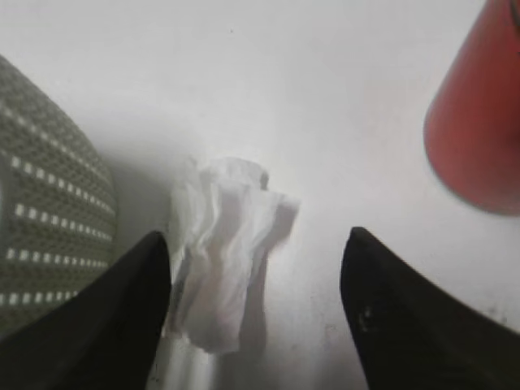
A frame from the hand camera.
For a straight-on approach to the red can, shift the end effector 0.058 meters to the right and 0.041 meters up.
